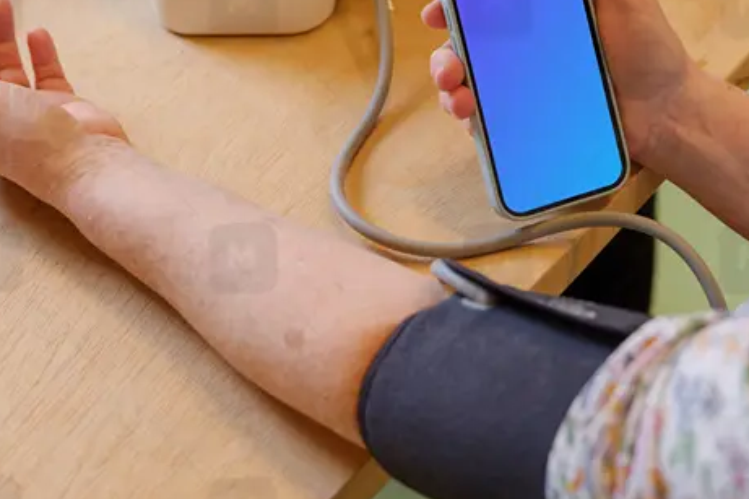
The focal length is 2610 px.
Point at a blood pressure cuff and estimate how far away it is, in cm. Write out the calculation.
Location: (484, 397)
Edges: (419, 491), (553, 299)
Span in the image = sqrt((553 - 419)^2 + (491 - 299)^2) = 234 px
Actual span: about 10.2 cm
Depth = focal length * actual span / span in the image = 2610 * 10.2 / 234 = 113.8 cm
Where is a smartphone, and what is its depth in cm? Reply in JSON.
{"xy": [530, 57], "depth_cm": 126.4}
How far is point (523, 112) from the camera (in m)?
1.26
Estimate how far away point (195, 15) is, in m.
1.36
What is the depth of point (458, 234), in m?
1.25
